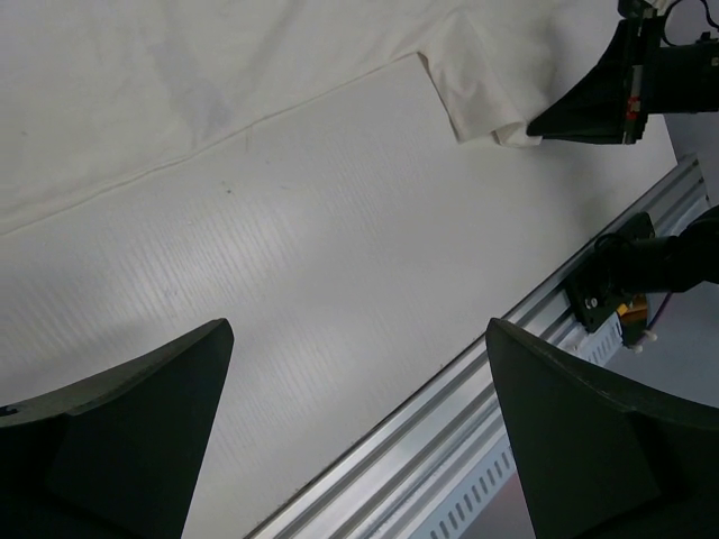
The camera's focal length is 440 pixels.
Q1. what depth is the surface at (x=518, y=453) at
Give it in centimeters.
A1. 12.0 centimeters

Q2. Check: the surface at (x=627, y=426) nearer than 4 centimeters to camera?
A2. no

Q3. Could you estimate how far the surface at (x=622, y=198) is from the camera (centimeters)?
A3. 54.6 centimeters

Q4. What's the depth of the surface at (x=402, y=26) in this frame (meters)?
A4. 0.363 meters

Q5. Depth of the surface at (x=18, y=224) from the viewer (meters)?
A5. 0.221 meters

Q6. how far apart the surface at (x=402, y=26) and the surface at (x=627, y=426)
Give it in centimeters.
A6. 37.3 centimeters

